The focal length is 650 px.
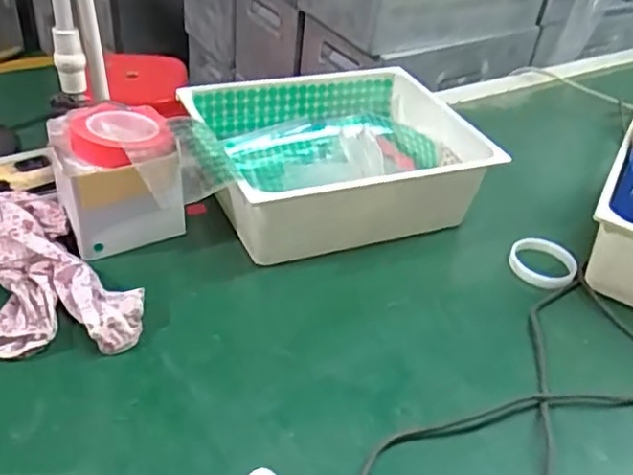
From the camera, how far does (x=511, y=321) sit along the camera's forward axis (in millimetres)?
762

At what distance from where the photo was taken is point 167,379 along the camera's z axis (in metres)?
0.637

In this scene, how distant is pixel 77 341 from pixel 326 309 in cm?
26.7

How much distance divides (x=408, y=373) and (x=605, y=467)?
0.201 metres

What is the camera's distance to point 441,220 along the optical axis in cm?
88.2

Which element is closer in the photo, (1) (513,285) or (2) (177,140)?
(2) (177,140)

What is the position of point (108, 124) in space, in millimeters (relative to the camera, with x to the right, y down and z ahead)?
(-246, -133, 771)

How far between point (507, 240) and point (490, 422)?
33.6cm

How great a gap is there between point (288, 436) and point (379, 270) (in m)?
0.274

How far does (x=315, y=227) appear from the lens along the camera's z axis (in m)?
0.772

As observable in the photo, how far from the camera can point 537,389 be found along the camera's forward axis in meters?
0.674

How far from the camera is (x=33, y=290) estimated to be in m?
0.683

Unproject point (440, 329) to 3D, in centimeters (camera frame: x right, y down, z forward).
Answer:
(14.1, 10.4, 73.6)

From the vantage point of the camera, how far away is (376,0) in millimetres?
1309

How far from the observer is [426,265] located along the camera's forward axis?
82.7 cm

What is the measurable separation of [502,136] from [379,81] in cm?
36.6

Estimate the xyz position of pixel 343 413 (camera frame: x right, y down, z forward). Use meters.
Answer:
(0.026, 0.169, 0.627)

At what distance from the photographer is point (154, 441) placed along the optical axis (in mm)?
582

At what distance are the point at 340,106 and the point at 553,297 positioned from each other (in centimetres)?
42.0

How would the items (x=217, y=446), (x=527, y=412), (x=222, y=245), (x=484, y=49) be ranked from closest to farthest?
(x=217, y=446)
(x=527, y=412)
(x=222, y=245)
(x=484, y=49)

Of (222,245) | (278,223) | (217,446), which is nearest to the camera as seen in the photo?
(217,446)

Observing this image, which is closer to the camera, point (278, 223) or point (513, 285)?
point (278, 223)

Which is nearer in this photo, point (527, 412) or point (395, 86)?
point (527, 412)
